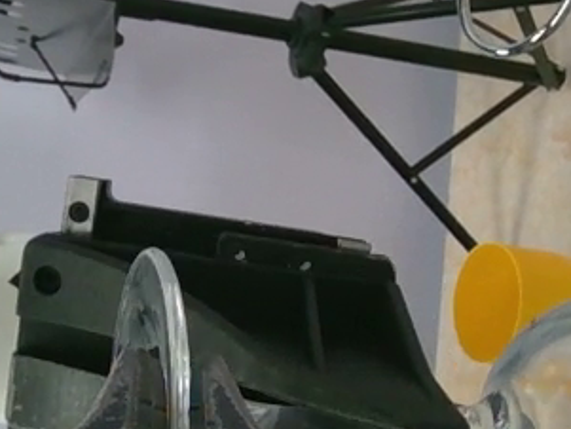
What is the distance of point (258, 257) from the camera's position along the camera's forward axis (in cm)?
22.0

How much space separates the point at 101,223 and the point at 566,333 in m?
0.121

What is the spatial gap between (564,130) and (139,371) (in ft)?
2.401

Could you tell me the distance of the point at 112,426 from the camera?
0.098 meters

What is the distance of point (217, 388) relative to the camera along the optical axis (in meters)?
0.115

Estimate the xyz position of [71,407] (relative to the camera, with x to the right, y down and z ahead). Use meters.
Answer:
(-0.057, 0.051, 0.210)

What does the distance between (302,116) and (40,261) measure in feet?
2.578

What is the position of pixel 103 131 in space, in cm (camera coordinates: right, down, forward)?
(-20.4, -9.1, 89.8)

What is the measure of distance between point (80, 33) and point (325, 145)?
1.583 feet

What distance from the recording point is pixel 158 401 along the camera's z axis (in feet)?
0.357

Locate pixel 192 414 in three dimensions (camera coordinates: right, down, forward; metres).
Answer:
(-0.012, 0.026, 0.104)

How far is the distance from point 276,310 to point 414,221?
824 mm

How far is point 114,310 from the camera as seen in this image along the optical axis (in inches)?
7.98

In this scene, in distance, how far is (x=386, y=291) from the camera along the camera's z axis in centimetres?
21.9

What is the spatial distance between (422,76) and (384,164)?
0.391 feet

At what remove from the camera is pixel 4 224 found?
857mm

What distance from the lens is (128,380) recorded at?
0.115 meters

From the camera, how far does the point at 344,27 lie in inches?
26.68
